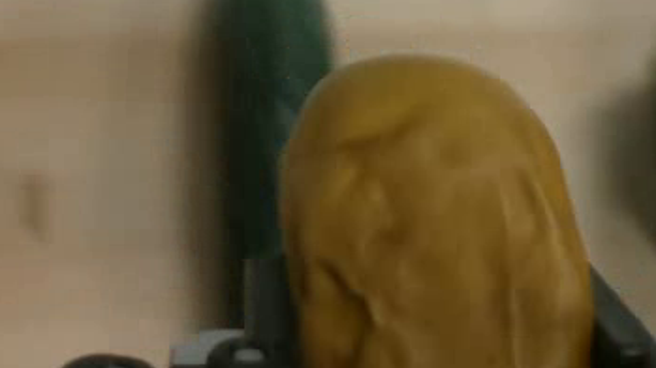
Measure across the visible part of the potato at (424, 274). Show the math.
True span: about 4.0 cm
Edge pixels: (292, 286), (590, 261)
Span in the image = sqrt((590 - 292)^2 + (286 - 261)^2) = 299 px
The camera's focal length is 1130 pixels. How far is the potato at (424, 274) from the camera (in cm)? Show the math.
Depth = focal length * true span / span in the image = 1130 * 4.0 / 299 = 15.1 cm
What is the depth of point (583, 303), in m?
0.15
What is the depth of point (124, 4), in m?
0.39
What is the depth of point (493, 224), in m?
0.15
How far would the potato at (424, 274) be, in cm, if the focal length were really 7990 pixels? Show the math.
Depth = focal length * true span / span in the image = 7990 * 4.0 / 299 = 106.9 cm
